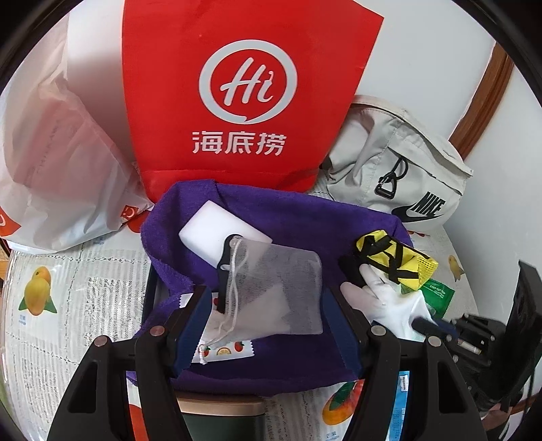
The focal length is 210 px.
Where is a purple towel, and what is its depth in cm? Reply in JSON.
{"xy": [287, 210], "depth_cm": 25.8}
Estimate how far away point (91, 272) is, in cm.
16.9
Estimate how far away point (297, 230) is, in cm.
26.2
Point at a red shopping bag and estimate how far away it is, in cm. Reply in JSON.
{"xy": [244, 101], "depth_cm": 15.8}
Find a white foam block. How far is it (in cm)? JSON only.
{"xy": [216, 227], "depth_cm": 19.8}
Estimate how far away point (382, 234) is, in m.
0.246
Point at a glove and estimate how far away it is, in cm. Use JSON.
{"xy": [382, 295], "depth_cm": 18.1}
